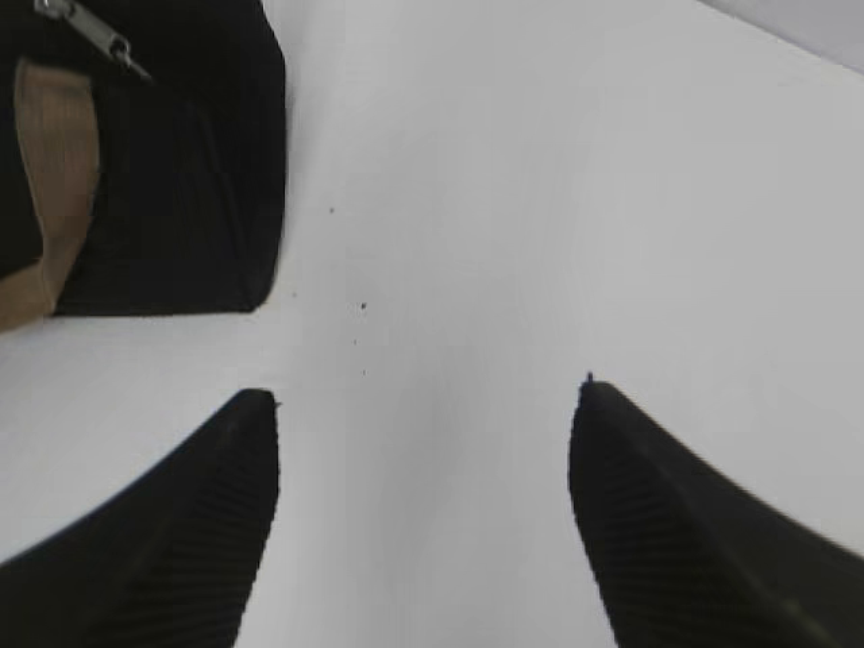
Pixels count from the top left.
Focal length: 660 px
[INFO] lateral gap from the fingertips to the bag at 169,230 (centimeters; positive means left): +12.2
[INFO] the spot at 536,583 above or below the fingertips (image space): below
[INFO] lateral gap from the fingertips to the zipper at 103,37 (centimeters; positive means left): +11.7
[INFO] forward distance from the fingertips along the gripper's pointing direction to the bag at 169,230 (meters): 0.212
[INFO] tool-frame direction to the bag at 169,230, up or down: down
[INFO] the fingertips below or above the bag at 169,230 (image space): below
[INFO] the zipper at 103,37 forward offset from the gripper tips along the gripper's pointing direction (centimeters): 17.0
